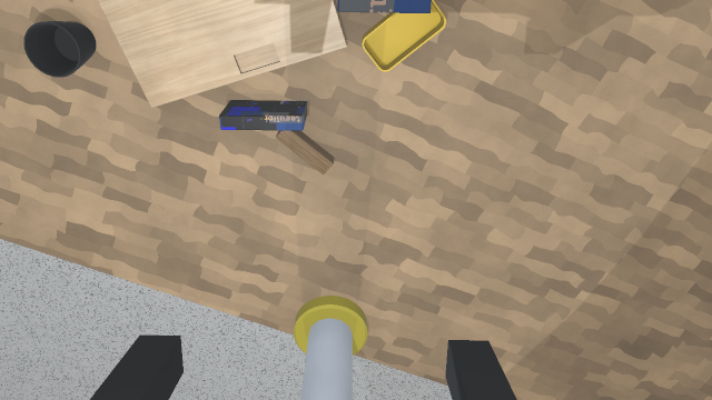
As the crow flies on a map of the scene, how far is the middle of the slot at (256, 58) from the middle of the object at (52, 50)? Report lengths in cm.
16.8 cm

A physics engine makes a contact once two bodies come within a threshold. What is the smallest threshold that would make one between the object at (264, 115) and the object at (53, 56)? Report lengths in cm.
12.4 cm

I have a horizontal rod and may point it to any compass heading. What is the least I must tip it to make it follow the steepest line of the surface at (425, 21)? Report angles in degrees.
0°

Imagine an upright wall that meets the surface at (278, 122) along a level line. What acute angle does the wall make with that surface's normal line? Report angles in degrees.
1°

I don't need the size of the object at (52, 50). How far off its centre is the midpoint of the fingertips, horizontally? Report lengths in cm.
24.6 cm

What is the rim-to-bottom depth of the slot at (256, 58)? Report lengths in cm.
0.5 cm

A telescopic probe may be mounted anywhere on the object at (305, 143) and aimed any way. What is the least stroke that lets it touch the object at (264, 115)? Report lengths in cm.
0.7 cm

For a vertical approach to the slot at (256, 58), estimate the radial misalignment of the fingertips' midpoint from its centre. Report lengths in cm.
7.8 cm

